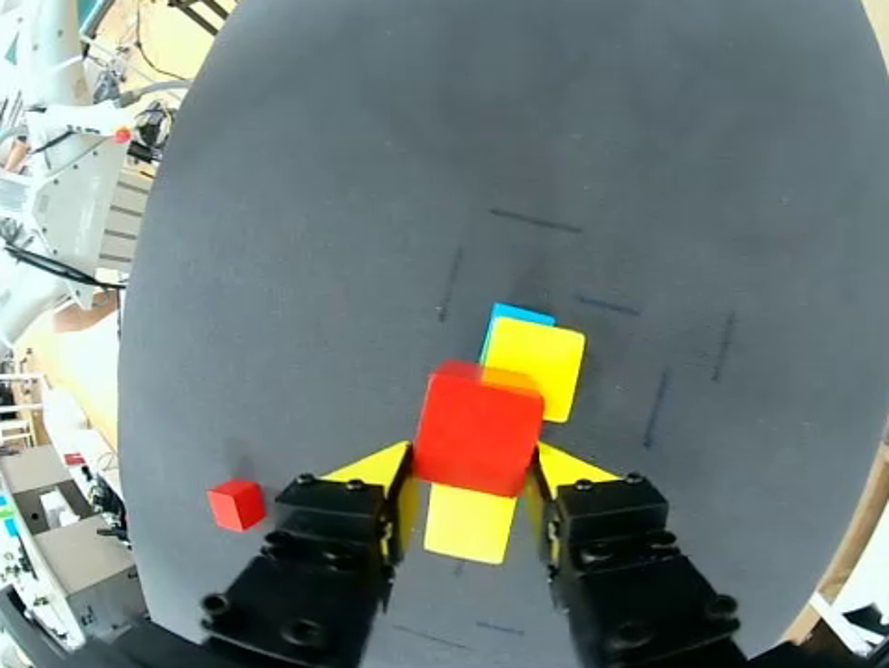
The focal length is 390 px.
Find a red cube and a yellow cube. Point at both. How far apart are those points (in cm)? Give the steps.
Red cube: pixel (482, 412), depth ≈ 9.7 cm
Yellow cube: pixel (544, 354), depth ≈ 12.6 cm
Offset in the image plane ≈ 2.3 cm
Depth offset = 12.6 - 9.7 = 2.9 cm
Distance = sqrt(offset in the image plane^2 + depth offset^2) = sqrt(2.3^2 + 2.9^2) = 3.7 cm
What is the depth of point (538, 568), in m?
0.20
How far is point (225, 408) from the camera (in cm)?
24.7
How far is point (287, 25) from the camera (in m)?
0.26
